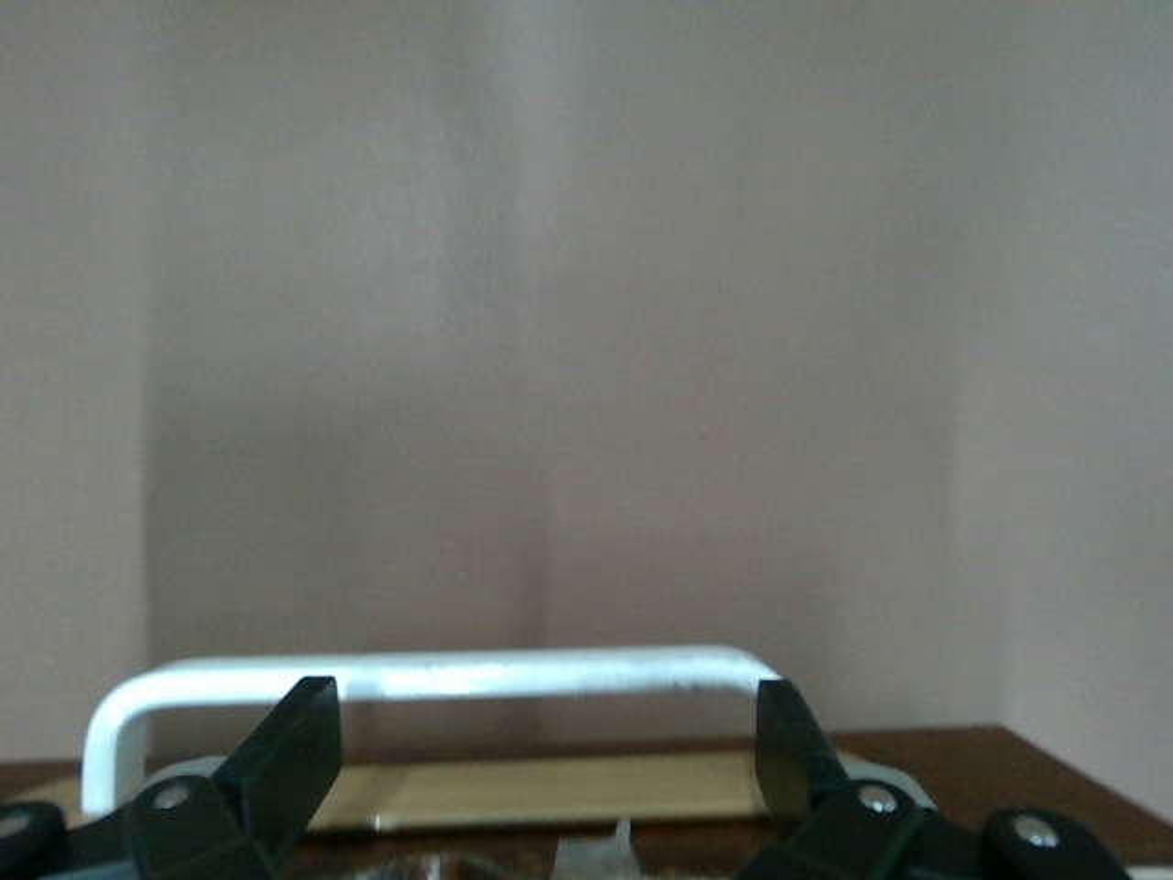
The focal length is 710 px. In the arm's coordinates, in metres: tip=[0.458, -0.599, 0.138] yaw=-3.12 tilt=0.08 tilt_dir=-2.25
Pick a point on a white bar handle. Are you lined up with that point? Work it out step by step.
White bar handle: at (440, 677)
Where the gripper would land: (551, 582)
Error right in the image ≈ -0.026 m
Error up in the image ≈ 0.006 m (as if seen from straight overhead; perspective puts the point's pixel below the landing spot)
Image right, in the arm's axes = (cos(yaw), sin(yaw)) = (cos(-3.12), sin(-3.12)) = (-1.000, -0.022)
Image up, in the arm's axes = (-sin(yaw), cos(yaw)) = (0.022, -1.000)
Move = error right × image right + error up × image up = -0.026 × (-1.000, -0.022) + 0.006 × (0.022, -1.000) = (0.026, -0.005) m
Goal = tip + move = (0.458, -0.599) + (0.026, -0.005) = (0.484, -0.604) m
Length of the move = √(0.026² + (-0.005)²) = 0.026 m
Lined up (within 0.02 m)? 0.026 ≥ 0.02, so no
